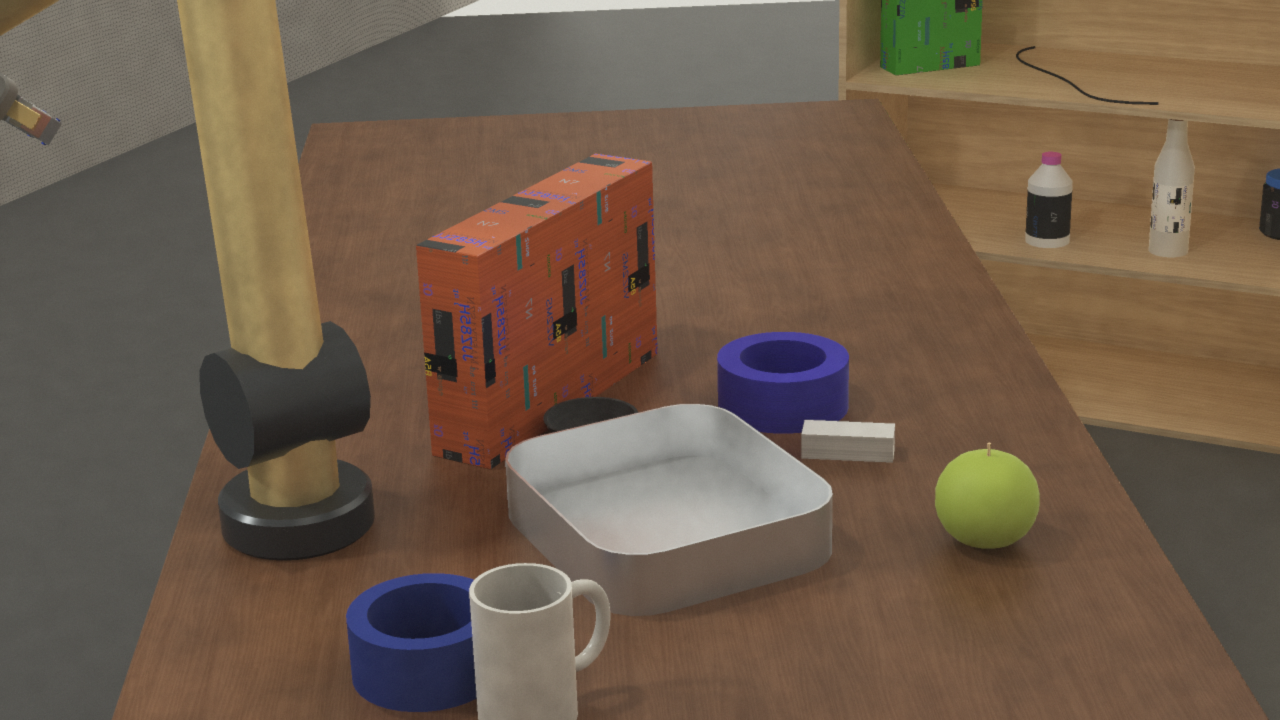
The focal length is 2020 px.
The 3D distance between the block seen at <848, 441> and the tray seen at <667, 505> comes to seventeen centimetres.
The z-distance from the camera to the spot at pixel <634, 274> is one hundred eighty-four centimetres.
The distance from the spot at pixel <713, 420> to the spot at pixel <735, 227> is sixty centimetres.
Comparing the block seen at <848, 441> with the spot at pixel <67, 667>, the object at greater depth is the spot at pixel <67, 667>.
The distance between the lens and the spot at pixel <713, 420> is one hundred sixty-eight centimetres.
